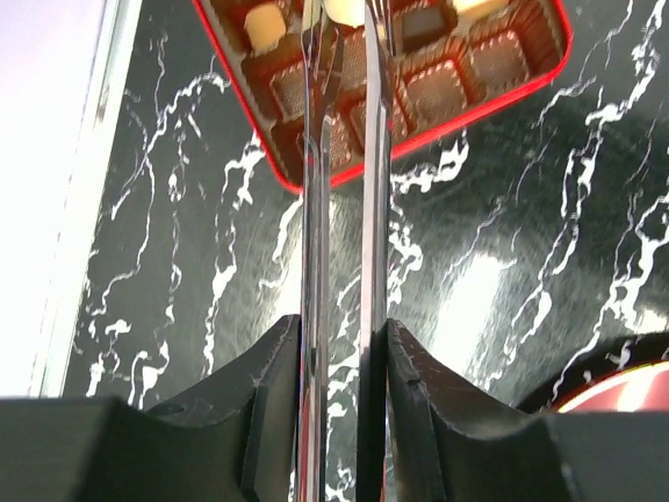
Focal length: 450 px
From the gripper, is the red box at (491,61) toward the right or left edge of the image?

right

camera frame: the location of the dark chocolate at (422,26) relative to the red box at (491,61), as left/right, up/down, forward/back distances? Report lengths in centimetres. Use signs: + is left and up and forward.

[4.8, 1.4, -1.6]

